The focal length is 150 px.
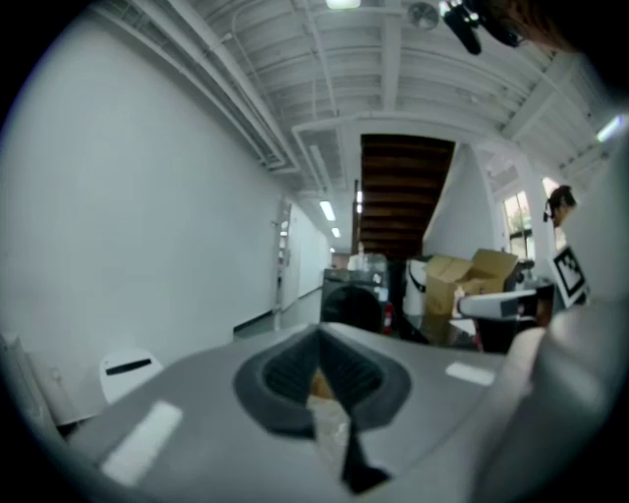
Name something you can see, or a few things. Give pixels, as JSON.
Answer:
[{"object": "washing machine", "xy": [352, 298]}]

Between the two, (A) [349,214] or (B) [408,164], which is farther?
(A) [349,214]

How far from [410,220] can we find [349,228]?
261.4cm

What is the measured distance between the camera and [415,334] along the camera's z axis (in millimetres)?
815

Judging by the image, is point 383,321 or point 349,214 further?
point 349,214

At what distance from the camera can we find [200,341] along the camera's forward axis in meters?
1.04

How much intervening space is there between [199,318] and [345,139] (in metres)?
2.47

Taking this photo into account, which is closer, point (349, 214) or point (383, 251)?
point (383, 251)

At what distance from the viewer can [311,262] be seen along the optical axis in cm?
424.6

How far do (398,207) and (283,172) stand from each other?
1942mm

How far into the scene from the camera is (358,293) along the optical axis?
1.30 metres

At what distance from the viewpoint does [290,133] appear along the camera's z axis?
1.64m

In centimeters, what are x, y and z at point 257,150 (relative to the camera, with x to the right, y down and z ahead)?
(-71.6, -126.5, 156.5)

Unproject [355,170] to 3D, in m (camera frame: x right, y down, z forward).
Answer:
(0.627, -1.295, 2.125)

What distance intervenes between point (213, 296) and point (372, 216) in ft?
8.41

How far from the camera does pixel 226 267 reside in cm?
142.9

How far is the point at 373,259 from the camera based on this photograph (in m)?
2.07

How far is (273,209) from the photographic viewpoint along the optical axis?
89.30 inches
